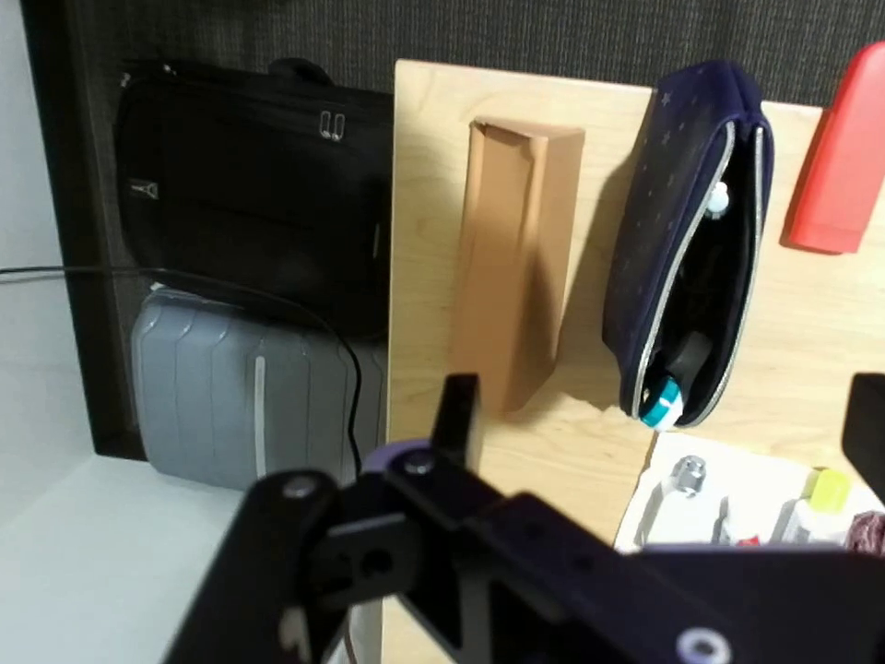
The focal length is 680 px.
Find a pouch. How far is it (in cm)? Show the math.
Position in the image: (648, 239)
Opposite edges: (656, 401), (725, 61)
Apparent size = √((725 - 656)² + (401 - 61)²) = 347 px
True size ≈ 18.0 cm
Depth = focal length × true size / apparent size = 680 × 18.0 / 347 = 35.3 cm
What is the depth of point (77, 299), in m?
1.22
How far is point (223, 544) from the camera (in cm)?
9.5
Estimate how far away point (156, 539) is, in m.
1.16
